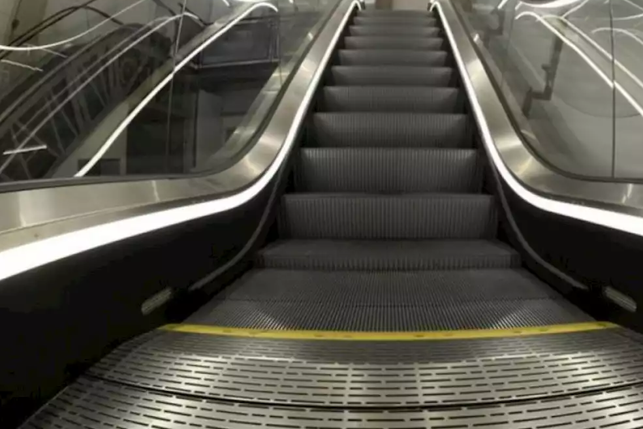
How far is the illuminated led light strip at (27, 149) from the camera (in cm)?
278.6
